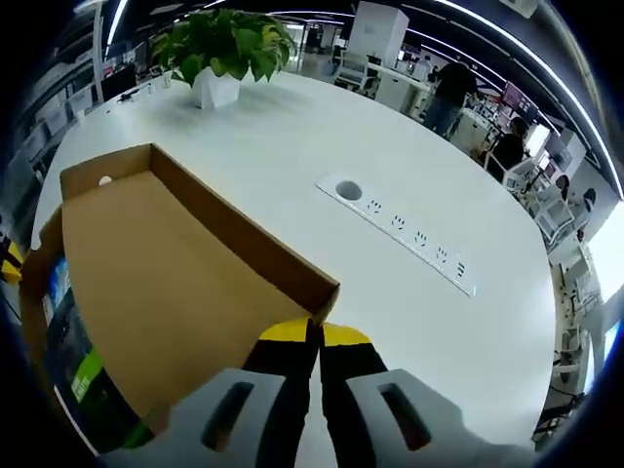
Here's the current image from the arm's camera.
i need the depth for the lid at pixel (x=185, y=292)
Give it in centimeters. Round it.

14 centimeters

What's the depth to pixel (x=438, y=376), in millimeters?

155 millimeters

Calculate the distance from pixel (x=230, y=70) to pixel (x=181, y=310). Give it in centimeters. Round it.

48 centimeters

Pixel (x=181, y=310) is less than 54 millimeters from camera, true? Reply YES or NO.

NO

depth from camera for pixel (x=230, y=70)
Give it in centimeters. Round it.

33 centimeters

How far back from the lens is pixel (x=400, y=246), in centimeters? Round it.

26 centimeters

